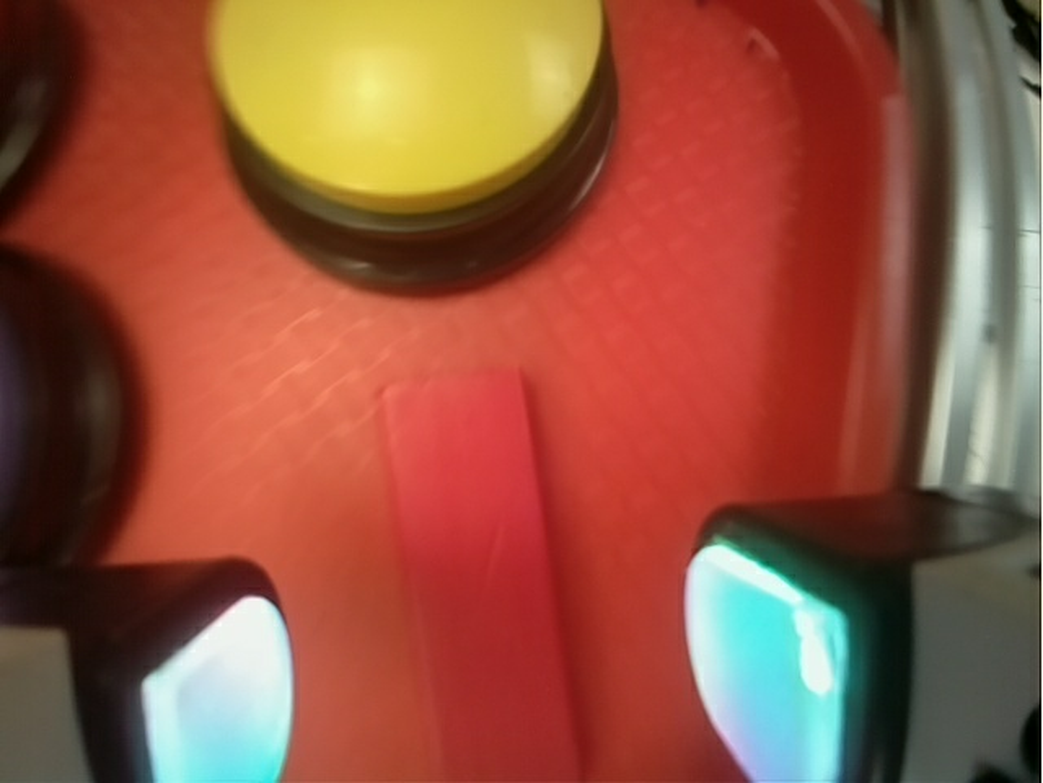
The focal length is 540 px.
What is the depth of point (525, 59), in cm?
9.1
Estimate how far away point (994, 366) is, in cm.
10.9
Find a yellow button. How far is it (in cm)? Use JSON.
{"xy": [404, 97], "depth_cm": 9.0}
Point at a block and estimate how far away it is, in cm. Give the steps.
Location: (479, 573)
Opposite edges: (411, 593), (551, 571)
Size in the image = √((551 − 411)² + (593 − 571)²) = 142 px
Real size ≈ 2.8 cm
Depth = focal length × real size / size in the image = 540 × 2.8 / 142 = 10.6 cm
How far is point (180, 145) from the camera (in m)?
0.123
